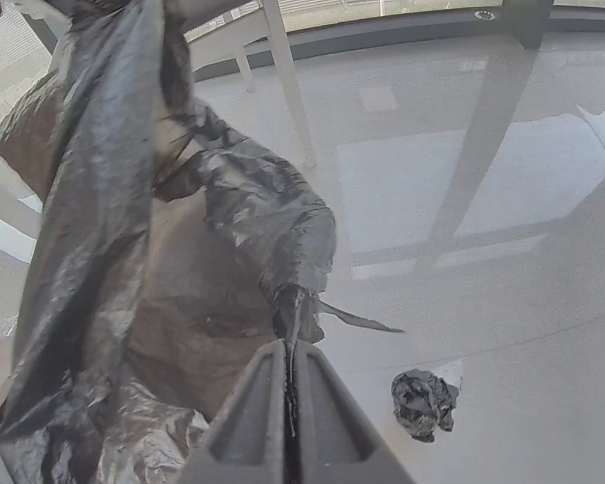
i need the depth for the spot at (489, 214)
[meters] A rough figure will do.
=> 0.59 m
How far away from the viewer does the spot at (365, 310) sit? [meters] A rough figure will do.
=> 0.57 m
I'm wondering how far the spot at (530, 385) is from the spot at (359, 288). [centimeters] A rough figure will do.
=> 35 cm
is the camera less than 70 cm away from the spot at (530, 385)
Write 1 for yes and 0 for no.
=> 1
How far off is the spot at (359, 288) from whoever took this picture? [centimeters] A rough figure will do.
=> 58 cm
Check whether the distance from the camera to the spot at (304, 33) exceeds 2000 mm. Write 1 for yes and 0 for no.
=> 0
